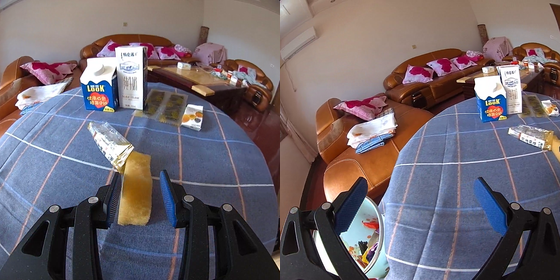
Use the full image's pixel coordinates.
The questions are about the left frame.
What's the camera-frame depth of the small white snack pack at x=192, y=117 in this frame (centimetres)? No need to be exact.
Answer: About 23 cm
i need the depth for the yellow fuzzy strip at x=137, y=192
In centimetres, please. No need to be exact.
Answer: About 12 cm
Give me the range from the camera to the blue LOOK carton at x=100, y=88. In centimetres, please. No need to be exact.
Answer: About 24 cm
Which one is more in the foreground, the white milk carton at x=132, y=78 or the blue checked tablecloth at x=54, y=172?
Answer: The blue checked tablecloth
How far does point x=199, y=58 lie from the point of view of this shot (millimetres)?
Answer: About 2785 mm
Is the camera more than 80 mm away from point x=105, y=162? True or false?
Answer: True
